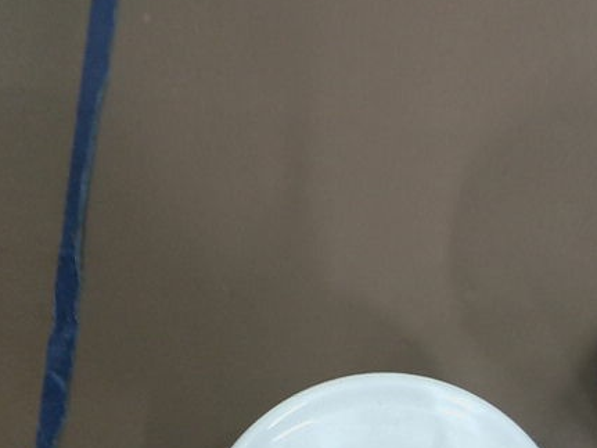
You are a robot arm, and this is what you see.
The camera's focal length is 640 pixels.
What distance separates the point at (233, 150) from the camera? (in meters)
0.228

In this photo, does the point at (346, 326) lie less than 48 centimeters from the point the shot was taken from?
Yep

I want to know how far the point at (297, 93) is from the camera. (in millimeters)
228

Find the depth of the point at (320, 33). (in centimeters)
22.9

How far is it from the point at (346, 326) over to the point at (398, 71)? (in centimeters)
9.1

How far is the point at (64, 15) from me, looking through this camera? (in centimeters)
23.5

